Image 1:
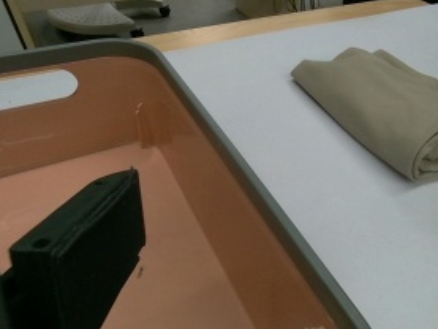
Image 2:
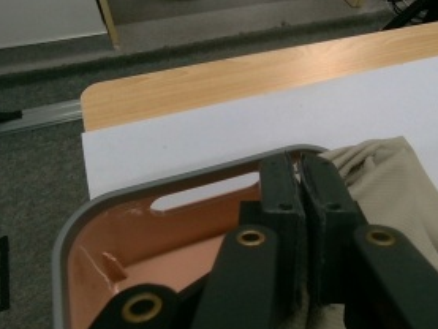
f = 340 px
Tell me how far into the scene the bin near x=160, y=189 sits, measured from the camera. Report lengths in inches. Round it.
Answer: 9 in
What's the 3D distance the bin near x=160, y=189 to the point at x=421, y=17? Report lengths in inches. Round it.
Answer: 67 in
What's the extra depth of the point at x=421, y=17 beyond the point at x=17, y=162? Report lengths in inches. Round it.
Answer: 13 in
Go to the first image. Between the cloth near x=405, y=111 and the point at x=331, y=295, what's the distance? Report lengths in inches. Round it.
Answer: 9 in
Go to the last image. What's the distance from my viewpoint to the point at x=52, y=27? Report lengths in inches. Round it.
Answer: 51 in
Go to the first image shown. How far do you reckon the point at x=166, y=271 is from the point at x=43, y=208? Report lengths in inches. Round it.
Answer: 4 in
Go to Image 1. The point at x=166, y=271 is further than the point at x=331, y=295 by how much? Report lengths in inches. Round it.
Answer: 4 in
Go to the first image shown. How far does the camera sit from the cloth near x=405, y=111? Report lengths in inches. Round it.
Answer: 11 in
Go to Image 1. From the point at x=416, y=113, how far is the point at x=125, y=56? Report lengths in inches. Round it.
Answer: 9 in
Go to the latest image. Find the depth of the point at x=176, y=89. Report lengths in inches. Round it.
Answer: 17 in
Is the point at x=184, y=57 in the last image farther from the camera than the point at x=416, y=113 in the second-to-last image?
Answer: yes
